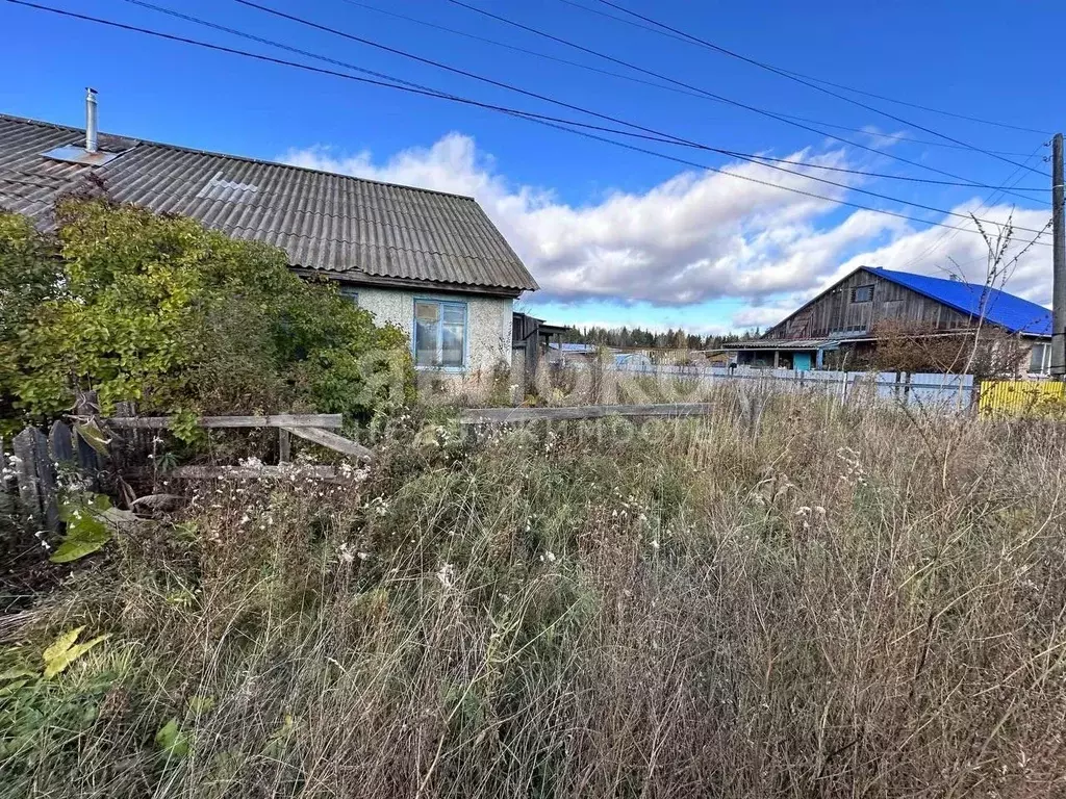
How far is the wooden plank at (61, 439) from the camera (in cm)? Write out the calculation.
Edge pixels: (57, 420), (64, 464)
Physical size ≈ 30.0 cm
Size in pixels = sqrt((64 - 57)^2 + (464 - 420)^2) = 45 px
Focal length ≈ 460 px
Distance from the camera = focal length * physical size / size in pixels = 460 * 30.0 / 45 = 306.7 cm
